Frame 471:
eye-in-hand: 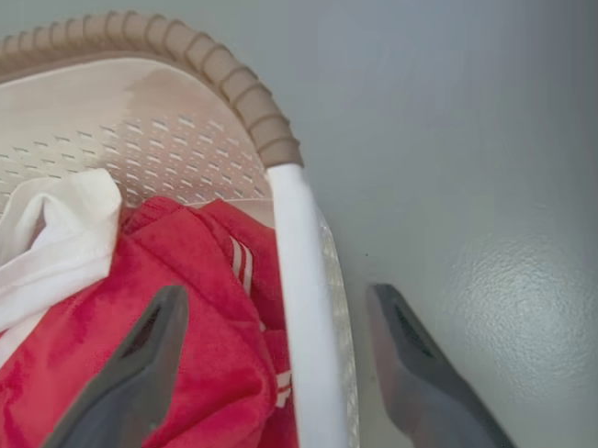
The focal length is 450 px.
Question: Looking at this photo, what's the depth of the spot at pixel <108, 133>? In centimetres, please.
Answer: 17.6

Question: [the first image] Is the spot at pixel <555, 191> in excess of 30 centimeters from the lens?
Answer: nope

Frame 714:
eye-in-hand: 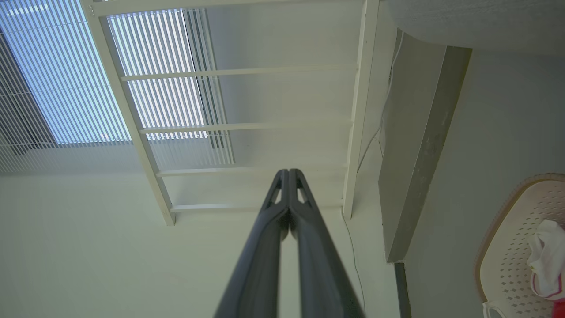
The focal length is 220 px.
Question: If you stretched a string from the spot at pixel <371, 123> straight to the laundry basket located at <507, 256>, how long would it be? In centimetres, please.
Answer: 72.8

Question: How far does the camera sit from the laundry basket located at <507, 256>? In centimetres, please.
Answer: 37.2

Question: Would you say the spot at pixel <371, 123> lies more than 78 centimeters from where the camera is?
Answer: yep

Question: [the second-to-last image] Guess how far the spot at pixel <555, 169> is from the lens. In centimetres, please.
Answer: 23.7

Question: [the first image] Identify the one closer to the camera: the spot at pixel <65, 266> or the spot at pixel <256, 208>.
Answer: spot at pixel <65, 266>

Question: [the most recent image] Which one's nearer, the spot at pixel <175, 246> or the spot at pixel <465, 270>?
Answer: spot at pixel <465, 270>

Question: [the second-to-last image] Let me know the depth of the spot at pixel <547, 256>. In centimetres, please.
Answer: 23.2

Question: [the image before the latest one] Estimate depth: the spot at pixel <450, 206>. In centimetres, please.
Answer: 24.8

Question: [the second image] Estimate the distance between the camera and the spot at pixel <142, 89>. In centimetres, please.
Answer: 85.3

